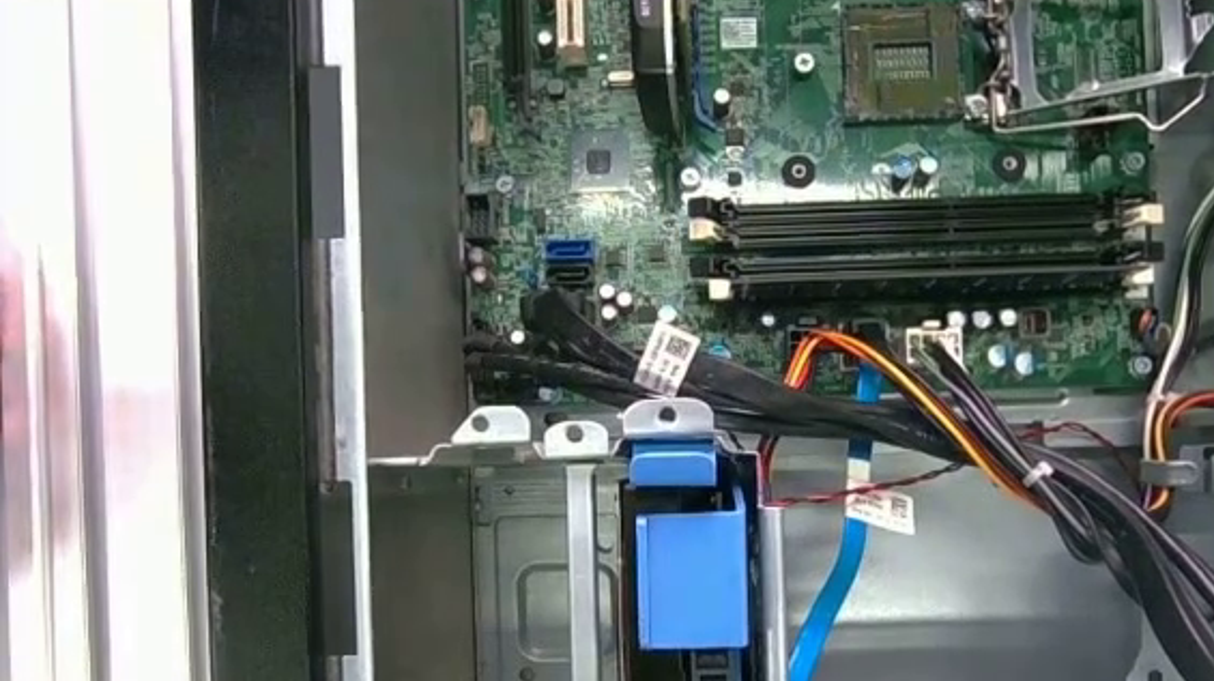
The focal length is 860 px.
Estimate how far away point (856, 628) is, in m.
0.322
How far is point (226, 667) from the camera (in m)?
0.149
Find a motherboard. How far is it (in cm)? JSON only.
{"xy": [733, 138], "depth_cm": 30.4}
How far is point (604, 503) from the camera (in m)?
0.170
